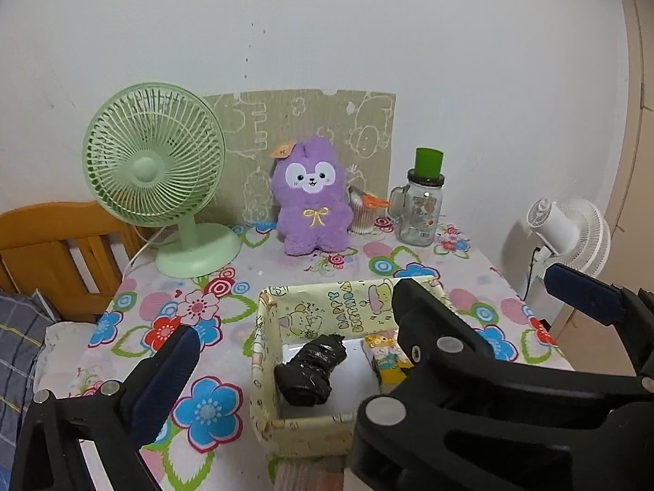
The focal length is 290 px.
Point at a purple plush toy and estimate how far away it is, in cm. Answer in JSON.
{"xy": [311, 200], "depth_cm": 49.0}
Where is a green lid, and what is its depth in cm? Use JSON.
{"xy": [428, 163], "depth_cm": 46.5}
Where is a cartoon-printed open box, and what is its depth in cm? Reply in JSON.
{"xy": [266, 339], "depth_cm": 25.1}
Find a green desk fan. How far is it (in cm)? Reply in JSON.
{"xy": [156, 173], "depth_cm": 31.9}
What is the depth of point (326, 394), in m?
0.235
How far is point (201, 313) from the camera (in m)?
0.388
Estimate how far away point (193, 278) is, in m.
0.459
